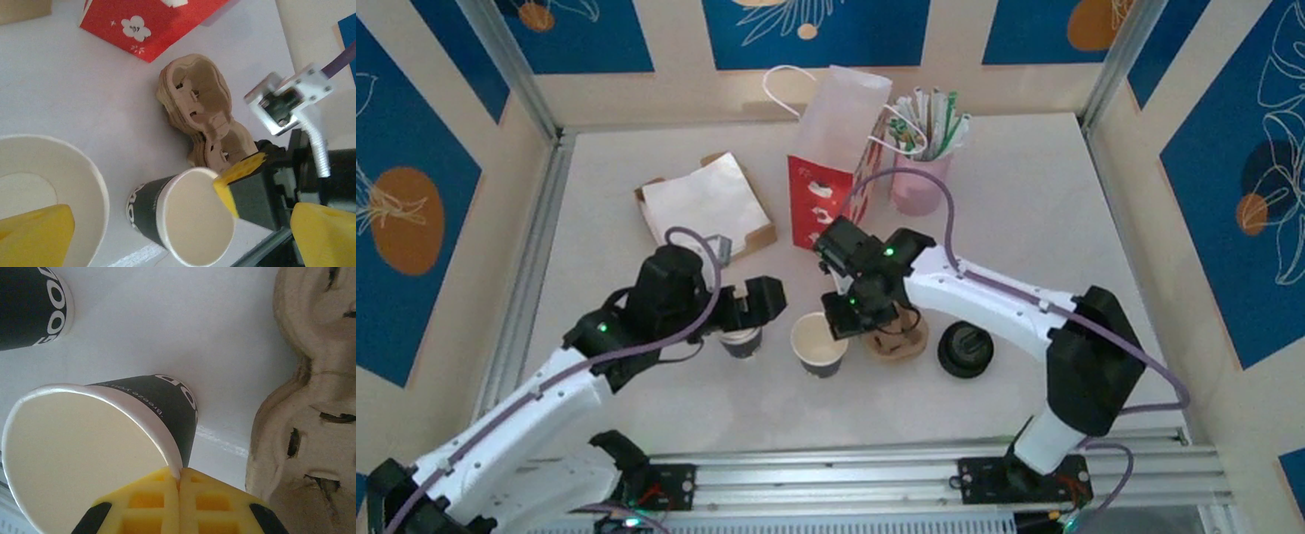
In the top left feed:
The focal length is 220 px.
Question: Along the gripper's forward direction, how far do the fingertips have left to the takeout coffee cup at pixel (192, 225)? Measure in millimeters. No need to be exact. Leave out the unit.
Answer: 76

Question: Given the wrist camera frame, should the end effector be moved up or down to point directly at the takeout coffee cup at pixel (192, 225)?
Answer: down

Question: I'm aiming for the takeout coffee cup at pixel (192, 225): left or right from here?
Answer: right

